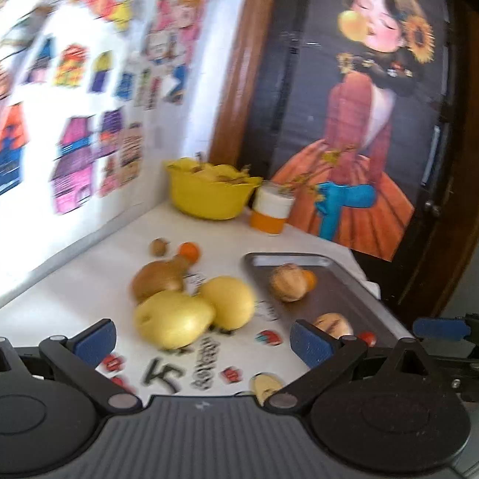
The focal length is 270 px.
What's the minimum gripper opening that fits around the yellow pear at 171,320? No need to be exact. Approximately 6 centimeters
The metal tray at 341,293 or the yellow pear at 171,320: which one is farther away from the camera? The metal tray
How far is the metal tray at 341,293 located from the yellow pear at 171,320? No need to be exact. Approximately 32 centimeters
